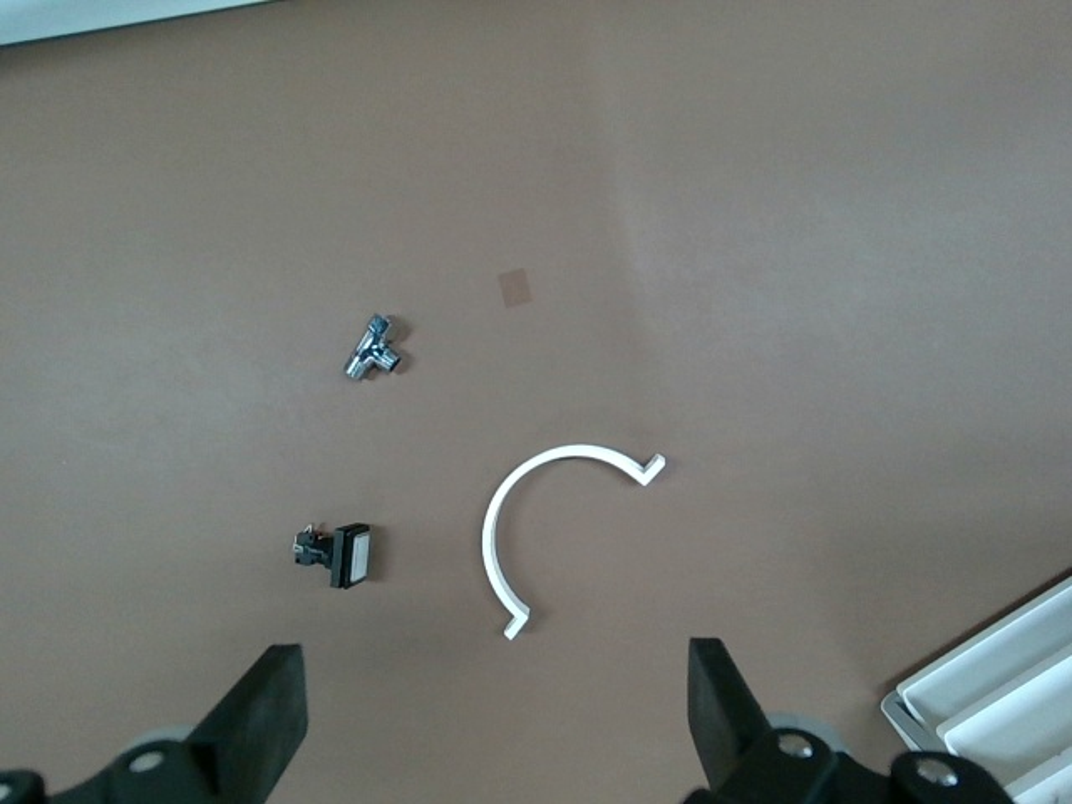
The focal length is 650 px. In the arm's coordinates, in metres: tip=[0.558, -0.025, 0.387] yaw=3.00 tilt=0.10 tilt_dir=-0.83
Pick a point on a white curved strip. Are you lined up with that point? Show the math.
White curved strip: at (575, 451)
Where the gripper would land: (565, 470)
Error right in the image: about 0.009 m
Error up in the image: about 0.016 m
Image right, in the arm's axes = (cos(yaw), sin(yaw)) = (cos(3.00), sin(3.00)) = (-0.990, 0.141)
Image up, in the arm's axes = (-sin(yaw), cos(yaw)) = (-0.141, -0.990)
Move = error right * image right + error up * image up = 0.009 * (-0.990, 0.141) + 0.016 * (-0.141, -0.990) = (-0.011, -0.015) m
New position = tip + move = (0.558, -0.025) + (-0.011, -0.015) = (0.547, -0.040) m
Length of the move = sqrt((-0.011)^2 + (-0.015)^2) = 0.019 m
Lined up (within 0.02 m)? 0.019 < 0.02, so yes
